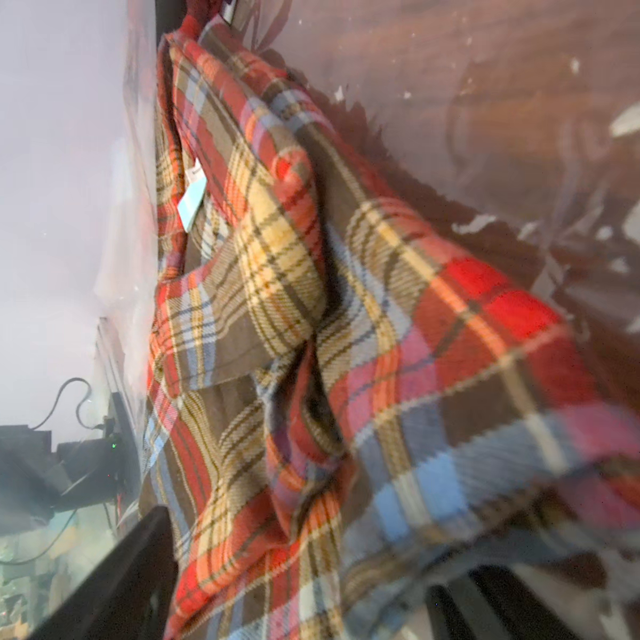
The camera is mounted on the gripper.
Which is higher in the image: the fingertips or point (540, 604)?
the fingertips
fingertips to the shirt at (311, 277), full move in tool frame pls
1.1 cm right; 5.0 cm up; 3.8 cm forward
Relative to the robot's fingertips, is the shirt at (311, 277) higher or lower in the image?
higher
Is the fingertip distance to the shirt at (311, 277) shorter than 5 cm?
no
